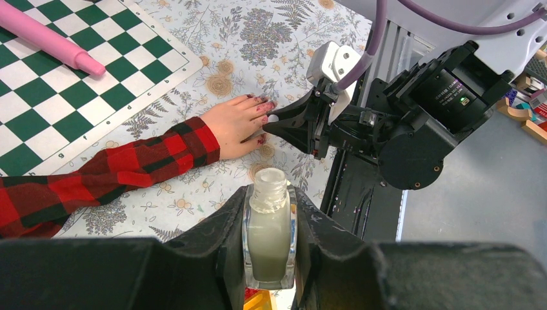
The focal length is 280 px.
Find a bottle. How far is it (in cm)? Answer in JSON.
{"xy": [270, 214], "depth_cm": 10.7}
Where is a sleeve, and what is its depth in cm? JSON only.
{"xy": [40, 198], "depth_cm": 29.8}
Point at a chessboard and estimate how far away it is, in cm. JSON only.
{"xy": [63, 106], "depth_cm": 39.3}
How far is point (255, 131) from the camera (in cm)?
43.8
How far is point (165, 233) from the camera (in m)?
0.369
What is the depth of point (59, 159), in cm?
36.5
